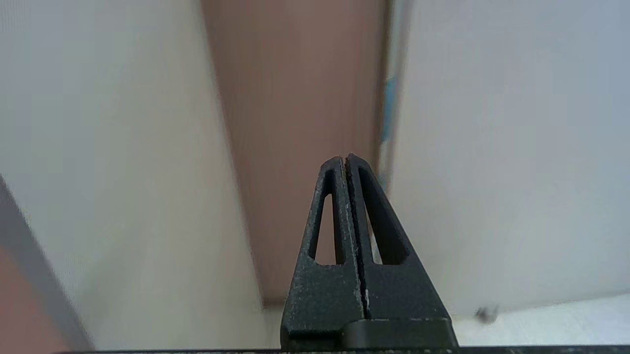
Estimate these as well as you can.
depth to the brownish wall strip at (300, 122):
65.2 cm
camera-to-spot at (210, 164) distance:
46.8 cm
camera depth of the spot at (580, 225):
72.8 cm
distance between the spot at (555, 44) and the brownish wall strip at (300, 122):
44.8 cm
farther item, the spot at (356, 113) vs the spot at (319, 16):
the spot at (356, 113)
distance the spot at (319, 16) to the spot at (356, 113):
19.2 cm
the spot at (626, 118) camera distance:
57.5 cm
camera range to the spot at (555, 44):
49.1 cm
